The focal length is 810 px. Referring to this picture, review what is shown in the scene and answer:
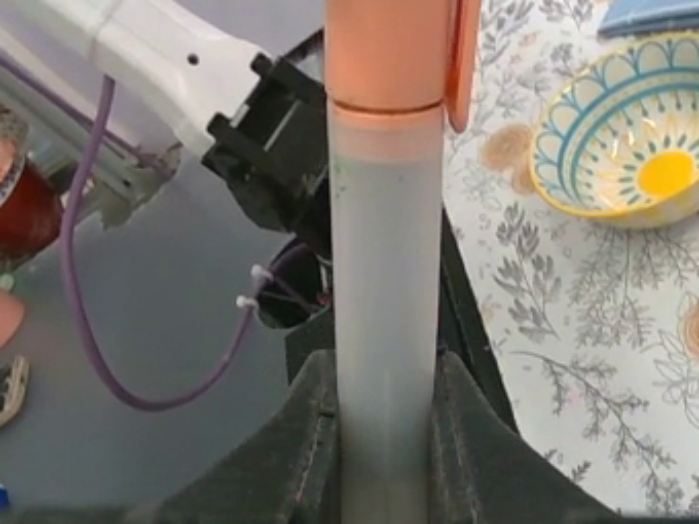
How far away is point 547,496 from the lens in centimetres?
8.0

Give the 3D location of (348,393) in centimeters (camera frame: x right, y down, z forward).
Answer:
(0.0, 1.9, 11.5)

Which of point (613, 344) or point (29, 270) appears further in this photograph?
point (29, 270)

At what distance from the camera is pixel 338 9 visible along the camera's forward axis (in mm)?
91

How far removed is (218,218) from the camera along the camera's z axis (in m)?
0.730

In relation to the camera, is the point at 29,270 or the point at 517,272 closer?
the point at 517,272

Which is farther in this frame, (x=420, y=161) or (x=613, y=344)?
(x=613, y=344)

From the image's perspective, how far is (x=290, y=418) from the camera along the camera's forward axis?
10.7 cm

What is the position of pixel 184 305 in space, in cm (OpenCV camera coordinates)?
(-13.7, 3.6, 68.4)

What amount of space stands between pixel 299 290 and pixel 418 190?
502 millimetres

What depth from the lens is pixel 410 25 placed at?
0.293 ft

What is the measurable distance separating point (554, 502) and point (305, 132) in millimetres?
418

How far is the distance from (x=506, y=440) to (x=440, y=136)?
0.125 ft

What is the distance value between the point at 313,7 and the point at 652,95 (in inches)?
16.71

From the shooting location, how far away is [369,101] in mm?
94

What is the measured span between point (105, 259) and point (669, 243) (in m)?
0.575

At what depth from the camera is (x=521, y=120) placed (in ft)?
1.816

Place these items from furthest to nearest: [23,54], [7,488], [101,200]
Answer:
[101,200] > [23,54] > [7,488]

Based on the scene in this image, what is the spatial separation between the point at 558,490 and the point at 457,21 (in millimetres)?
55

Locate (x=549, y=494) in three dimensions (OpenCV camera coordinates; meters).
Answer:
(0.020, 0.023, 0.080)

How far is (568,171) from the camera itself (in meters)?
0.451

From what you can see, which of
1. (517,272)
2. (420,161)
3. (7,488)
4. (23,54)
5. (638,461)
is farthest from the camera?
(23,54)

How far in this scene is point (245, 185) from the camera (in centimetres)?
48.1
